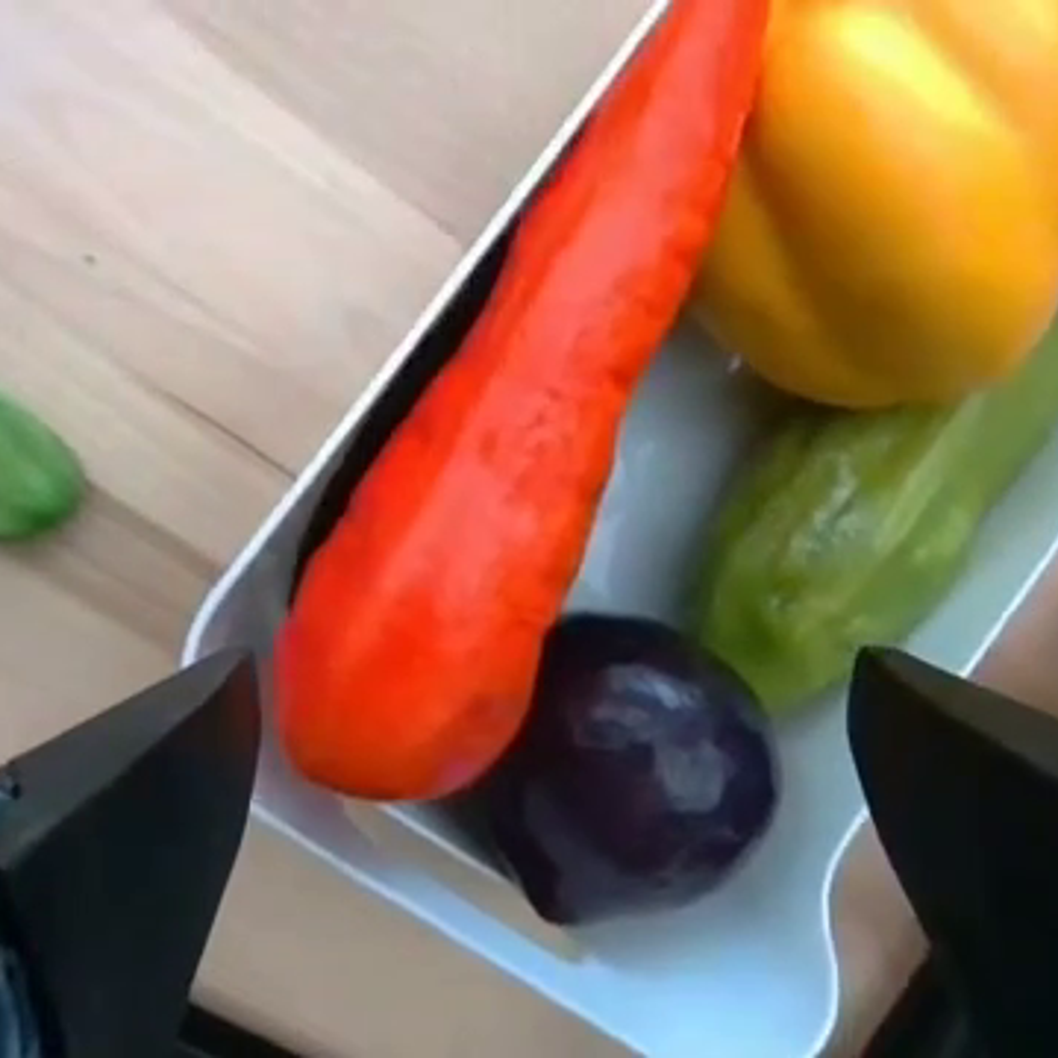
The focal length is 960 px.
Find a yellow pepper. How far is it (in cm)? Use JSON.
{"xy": [927, 177], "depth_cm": 15.3}
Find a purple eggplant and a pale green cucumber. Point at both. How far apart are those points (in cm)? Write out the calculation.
Purple eggplant: at (639, 768), depth ≈ 17.4 cm
Pale green cucumber: at (868, 512), depth ≈ 20.1 cm
Offset across the image ≈ 7.1 cm
Depth offset = 20.1 − 17.4 = 2.7 cm
Straight-line distance = √(offset across the image² + depth offset²) = √(7.1² + 2.7²) = 7.6 cm
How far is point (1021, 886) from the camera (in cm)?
7.9
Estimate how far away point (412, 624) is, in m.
0.132
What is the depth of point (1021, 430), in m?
0.204
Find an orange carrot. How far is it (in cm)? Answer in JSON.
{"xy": [530, 415], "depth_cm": 13.5}
